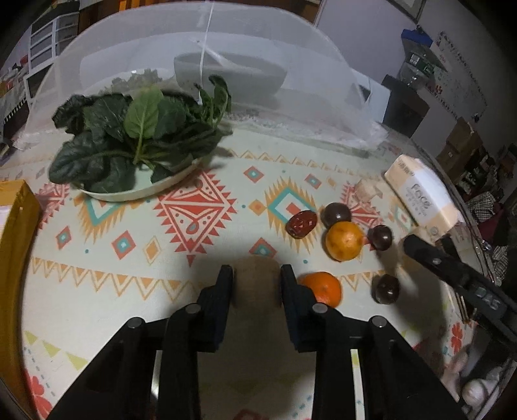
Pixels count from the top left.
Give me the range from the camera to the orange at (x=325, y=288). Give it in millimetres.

119 millimetres

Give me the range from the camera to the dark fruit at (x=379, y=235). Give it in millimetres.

175 millimetres

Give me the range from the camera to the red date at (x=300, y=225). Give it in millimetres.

161 millimetres

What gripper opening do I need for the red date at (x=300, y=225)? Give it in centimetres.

2.0 centimetres

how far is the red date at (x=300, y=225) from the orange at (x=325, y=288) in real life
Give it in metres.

0.059 metres

